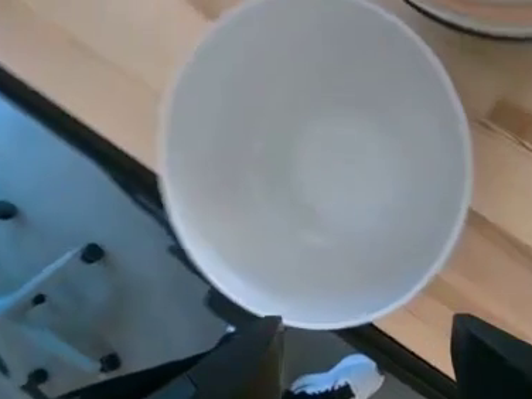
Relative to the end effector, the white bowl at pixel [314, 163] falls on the left.
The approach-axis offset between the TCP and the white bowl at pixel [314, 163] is 7.4 in.
